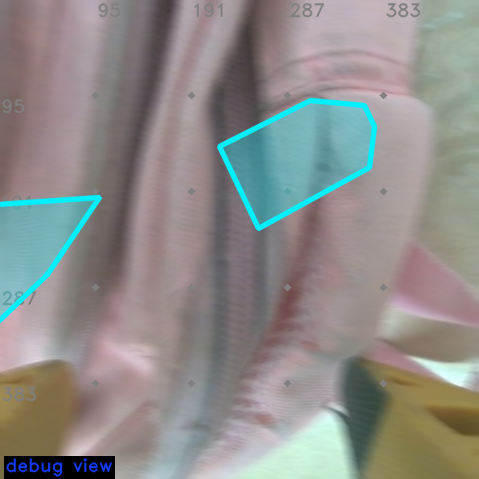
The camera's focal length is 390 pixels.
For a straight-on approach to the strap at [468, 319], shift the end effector 0.072 meters to the right and 0.004 meters up.
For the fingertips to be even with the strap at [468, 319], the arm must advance 0.018 meters.
